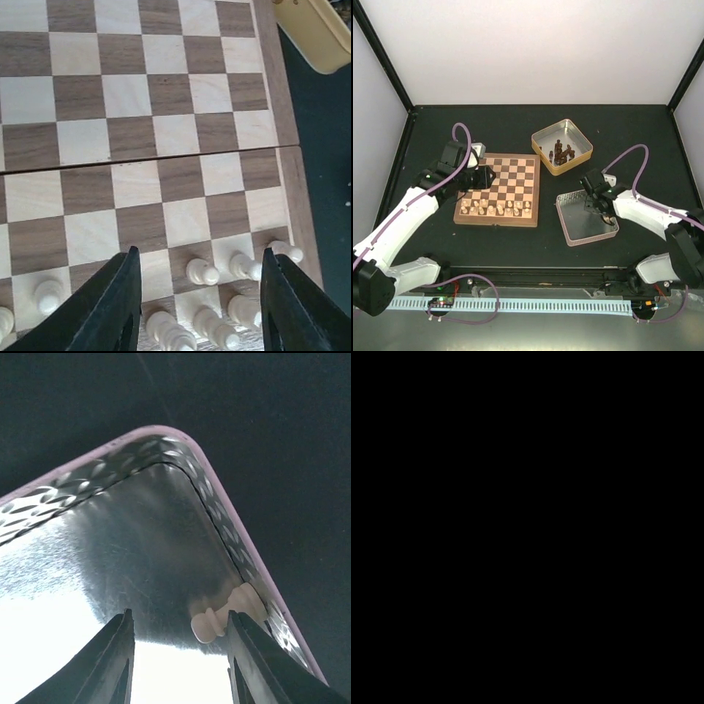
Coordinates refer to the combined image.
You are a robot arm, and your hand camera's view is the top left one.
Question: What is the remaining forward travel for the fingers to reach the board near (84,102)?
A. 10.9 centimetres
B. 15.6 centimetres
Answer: B

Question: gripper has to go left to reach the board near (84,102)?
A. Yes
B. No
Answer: A

